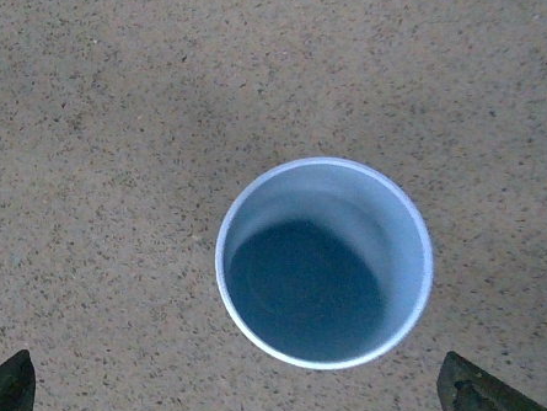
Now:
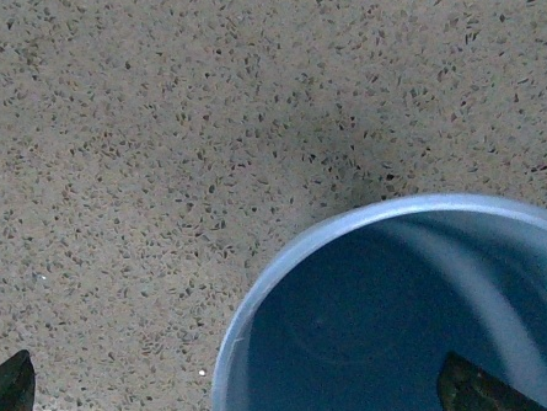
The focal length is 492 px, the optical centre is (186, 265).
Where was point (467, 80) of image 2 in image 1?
[354, 136]
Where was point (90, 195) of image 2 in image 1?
[115, 212]
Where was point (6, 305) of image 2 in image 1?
[52, 292]
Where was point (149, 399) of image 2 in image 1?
[157, 354]
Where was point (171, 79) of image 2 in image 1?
[170, 137]
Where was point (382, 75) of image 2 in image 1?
[303, 134]
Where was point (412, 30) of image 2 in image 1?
[318, 108]
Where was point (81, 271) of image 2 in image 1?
[108, 264]
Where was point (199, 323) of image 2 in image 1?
[192, 295]
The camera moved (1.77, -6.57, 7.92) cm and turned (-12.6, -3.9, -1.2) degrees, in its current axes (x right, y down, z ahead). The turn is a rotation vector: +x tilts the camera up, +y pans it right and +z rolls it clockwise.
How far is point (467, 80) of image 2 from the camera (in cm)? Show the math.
In image 1: (354, 136)
Lens distortion: small
Without the rotation = (354, 136) rotated by (12.6, 3.9, 1.2) degrees = (414, 10)
Shift in y = 10 - 80 = -70 px
Pixels from centre = 10 - 265 = -255 px
Depth = (focal length × move down - pixels from centre × move ahead) / shift = (492 × (-6.57) - (-255) × 7.92) / (-70) = (-3232.44 - (-2019.6)) / (-70) = -1212.84 / (-70) = 17.3 cm
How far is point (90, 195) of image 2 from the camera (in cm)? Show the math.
In image 1: (115, 212)
Lens distortion: small
Without the rotation = (115, 212) rotated by (12.6, 3.9, 1.2) degrees = (149, 98)
Shift in y = 98 - 195 = -97 px
Pixels from centre = 98 - 265 = -167 px
Depth = (focal length × move down - pixels from centre × move ahead) / shift = (492 × (-6.57) - (-167) × 7.92) / (-97) = (-3232.44 - (-1322.64)) / (-97) = -1909.8 / (-97) = 19.7 cm
